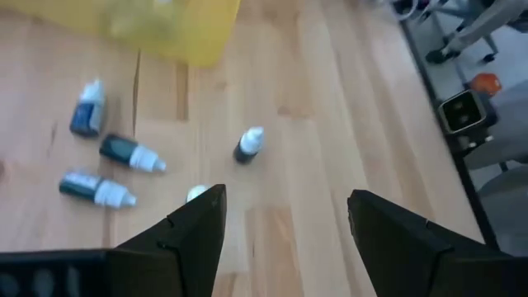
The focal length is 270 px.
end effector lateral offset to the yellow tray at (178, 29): 8.3 cm to the left
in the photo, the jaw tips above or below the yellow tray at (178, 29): Below
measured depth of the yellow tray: 21.9 cm
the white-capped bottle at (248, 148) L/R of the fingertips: Left
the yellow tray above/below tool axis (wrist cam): 7.5 cm up
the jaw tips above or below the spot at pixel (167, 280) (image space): Above
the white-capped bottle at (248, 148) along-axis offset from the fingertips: 10.5 cm
